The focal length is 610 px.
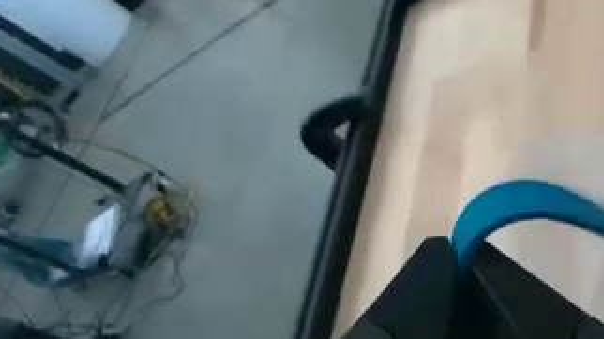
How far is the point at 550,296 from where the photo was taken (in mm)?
76

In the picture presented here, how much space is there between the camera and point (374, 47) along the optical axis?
22.05 inches

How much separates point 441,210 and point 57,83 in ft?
17.956

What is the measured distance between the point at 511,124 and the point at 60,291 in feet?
11.842

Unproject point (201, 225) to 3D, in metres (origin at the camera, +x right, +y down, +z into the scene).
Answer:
(-0.447, 0.259, 2.925)

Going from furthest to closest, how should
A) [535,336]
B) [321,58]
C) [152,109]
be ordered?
1. [152,109]
2. [321,58]
3. [535,336]

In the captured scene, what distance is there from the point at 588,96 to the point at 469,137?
0.090m

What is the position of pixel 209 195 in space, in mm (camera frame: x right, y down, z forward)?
(-431, 126, 3046)

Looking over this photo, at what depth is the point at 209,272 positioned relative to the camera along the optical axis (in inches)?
104.08

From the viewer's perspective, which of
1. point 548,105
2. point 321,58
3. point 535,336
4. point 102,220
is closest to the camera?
point 535,336

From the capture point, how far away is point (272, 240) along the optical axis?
2368 millimetres

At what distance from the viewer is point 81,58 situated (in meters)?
5.436

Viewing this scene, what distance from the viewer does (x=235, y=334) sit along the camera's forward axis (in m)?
2.241

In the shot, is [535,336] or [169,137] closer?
[535,336]

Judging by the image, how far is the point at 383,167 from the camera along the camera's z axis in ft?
1.554

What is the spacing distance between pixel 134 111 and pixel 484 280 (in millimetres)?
4860

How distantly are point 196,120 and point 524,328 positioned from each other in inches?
146.26

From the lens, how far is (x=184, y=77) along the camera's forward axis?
4302 mm

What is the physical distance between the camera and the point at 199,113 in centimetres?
374.0

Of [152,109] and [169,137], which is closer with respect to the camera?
[169,137]

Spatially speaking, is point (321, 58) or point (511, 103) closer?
point (511, 103)

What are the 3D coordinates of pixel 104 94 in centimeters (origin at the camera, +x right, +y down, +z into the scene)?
(-169.0, -65.8, 563.5)

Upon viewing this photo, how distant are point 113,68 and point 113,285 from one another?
9.132ft
